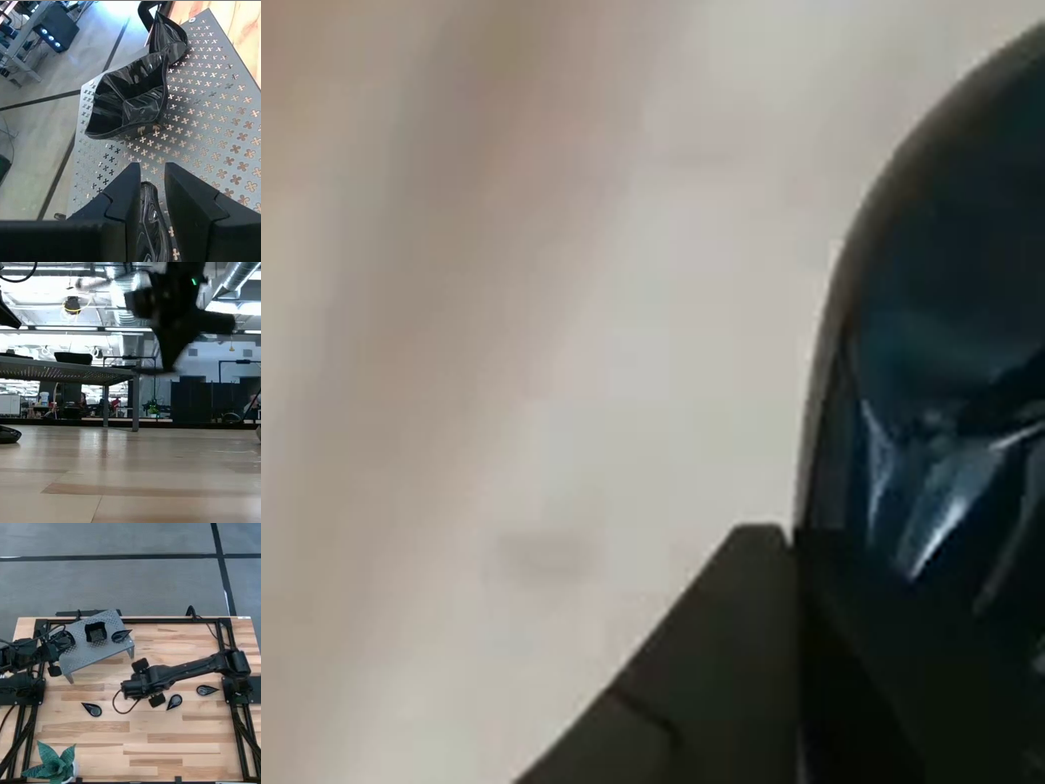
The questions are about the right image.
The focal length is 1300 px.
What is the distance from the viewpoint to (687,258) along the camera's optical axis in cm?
21.1

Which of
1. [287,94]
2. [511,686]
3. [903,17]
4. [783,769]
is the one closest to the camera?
[783,769]

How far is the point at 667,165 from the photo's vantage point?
20.3 centimetres

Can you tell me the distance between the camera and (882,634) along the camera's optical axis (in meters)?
0.084

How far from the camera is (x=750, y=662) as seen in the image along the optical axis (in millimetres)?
80

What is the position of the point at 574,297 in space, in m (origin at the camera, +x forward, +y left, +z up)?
(0.206, 0.012, 0.015)

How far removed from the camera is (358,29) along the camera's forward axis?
0.176 metres

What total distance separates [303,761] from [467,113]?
11.2cm

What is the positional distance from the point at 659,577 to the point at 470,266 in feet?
0.234

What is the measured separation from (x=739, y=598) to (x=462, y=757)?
15.7cm

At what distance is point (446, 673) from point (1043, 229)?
0.144 m

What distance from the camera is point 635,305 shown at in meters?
0.210

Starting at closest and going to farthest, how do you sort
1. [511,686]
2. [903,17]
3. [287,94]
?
[287,94], [903,17], [511,686]

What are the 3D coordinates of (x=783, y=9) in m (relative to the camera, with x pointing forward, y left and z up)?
(0.200, -0.020, 0.059)

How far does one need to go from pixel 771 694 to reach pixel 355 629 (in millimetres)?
150

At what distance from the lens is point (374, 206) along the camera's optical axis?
0.612 ft

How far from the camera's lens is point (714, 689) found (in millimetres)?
76

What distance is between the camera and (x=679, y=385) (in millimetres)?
220

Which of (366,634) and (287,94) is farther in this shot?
(366,634)

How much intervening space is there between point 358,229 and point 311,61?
0.081ft

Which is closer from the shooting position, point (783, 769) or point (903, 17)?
point (783, 769)

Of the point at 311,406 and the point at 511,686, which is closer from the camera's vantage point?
the point at 311,406

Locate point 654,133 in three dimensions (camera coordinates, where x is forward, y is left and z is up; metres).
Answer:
(0.200, 0.000, 0.040)
